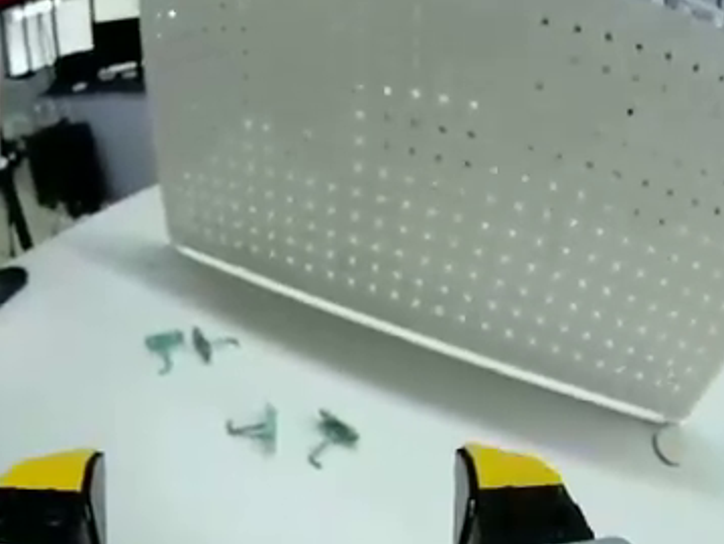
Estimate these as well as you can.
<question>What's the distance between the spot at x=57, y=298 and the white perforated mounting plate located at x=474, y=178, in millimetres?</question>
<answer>521 millimeters</answer>
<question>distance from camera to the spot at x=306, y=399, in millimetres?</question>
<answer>389 millimeters</answer>
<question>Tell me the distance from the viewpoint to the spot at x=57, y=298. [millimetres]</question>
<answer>463 millimeters</answer>
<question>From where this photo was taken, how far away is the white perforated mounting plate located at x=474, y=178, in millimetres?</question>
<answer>354 millimeters</answer>
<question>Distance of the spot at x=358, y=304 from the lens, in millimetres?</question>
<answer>480 millimeters</answer>
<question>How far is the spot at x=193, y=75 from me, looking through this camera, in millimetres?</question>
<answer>419 millimeters</answer>
